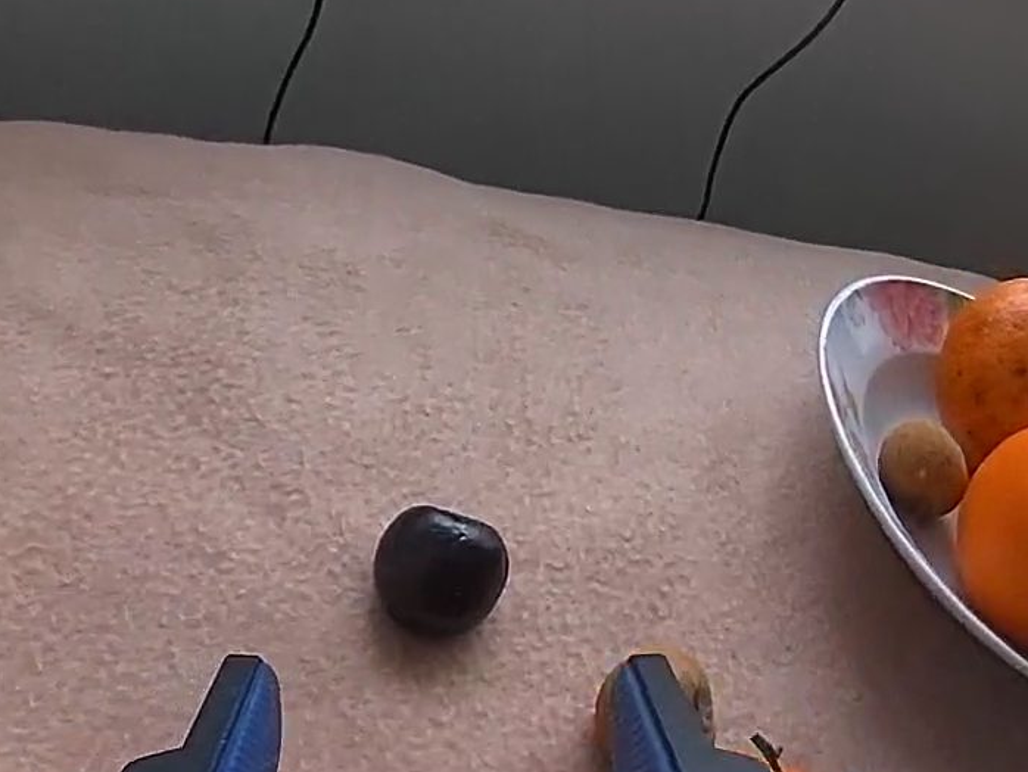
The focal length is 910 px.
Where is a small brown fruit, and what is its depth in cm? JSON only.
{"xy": [925, 472], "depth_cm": 23.6}
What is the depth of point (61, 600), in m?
0.17
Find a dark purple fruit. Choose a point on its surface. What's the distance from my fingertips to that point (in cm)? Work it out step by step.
Where the fingertips would meet: at (444, 680), depth ≈ 13.1 cm
Dark purple fruit: at (444, 566), depth ≈ 18.2 cm
Forward = object depth - fingertip depth = 18.2 - 13.1 = 5.1 cm
Right of the fingertips ≈ 0.0 cm
Down from the fingertips ≈ -1.0 cm
Straight-line distance = sqrt(forward^2 + right^2 + down^2) = sqrt(5.1^2 + 0.0^2 + (-1.0)^2) = 5.2 cm
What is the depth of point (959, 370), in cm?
25.7
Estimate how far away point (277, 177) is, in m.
0.29
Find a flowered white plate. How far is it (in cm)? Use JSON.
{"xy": [885, 326], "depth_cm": 28.1}
